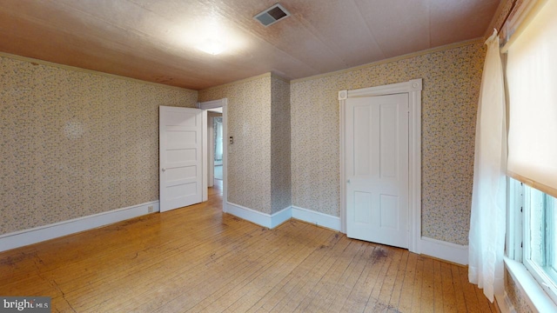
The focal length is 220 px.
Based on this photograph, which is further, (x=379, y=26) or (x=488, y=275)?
(x=379, y=26)

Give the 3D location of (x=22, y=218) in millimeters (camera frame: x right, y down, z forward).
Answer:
(-3381, 821, 2850)

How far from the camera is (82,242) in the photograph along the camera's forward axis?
298 cm

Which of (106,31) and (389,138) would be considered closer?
(106,31)

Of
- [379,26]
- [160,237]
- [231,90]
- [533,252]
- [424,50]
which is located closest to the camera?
[533,252]

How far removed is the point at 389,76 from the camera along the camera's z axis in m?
2.83

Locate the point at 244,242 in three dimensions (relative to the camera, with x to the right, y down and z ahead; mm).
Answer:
(-469, 1201, 3025)

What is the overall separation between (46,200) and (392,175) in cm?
476

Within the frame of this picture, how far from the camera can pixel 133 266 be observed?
2420 mm

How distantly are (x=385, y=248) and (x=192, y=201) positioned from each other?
376cm

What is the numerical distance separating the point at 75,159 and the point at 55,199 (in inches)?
23.9

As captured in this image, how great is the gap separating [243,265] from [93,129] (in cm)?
316

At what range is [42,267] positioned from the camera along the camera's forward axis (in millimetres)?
2381

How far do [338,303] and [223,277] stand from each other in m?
1.15

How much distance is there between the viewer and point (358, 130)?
3035 mm

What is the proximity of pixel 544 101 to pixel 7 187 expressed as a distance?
16.9 ft

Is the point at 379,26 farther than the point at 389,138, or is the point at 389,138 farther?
the point at 389,138

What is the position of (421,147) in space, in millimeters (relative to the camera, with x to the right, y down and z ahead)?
(1733, -111, 2615)

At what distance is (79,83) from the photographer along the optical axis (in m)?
3.24

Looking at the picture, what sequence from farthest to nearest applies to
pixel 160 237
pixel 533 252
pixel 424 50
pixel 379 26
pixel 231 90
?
pixel 231 90, pixel 160 237, pixel 424 50, pixel 379 26, pixel 533 252

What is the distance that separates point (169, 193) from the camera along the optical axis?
4.30m

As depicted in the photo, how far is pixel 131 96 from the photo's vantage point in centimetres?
380

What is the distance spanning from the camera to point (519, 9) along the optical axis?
1.34 metres
